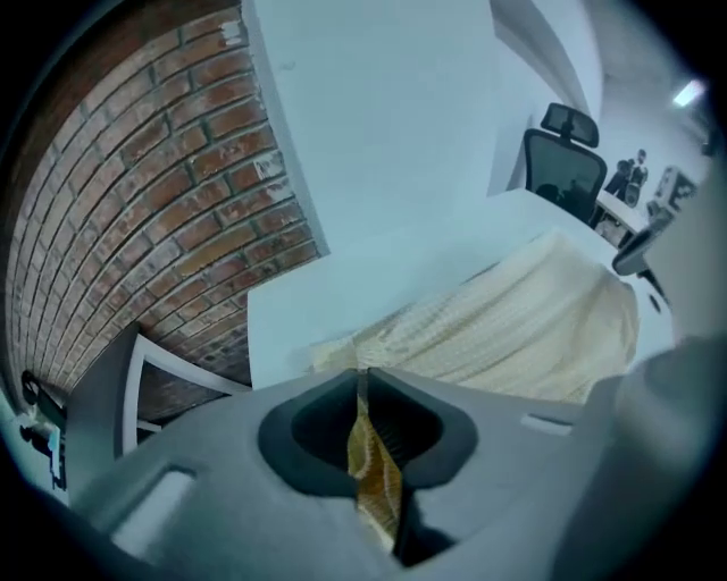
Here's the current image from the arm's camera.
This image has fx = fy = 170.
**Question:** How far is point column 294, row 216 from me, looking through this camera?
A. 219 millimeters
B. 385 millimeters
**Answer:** B.

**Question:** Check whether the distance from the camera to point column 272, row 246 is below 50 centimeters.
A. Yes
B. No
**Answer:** A.

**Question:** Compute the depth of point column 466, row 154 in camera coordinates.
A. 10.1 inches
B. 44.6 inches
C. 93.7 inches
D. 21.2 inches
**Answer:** A.

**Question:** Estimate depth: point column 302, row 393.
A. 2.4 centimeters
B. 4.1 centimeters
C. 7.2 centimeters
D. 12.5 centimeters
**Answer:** C.

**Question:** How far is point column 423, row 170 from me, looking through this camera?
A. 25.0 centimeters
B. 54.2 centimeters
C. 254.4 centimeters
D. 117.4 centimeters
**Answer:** A.

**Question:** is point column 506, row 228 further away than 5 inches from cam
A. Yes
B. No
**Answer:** A.

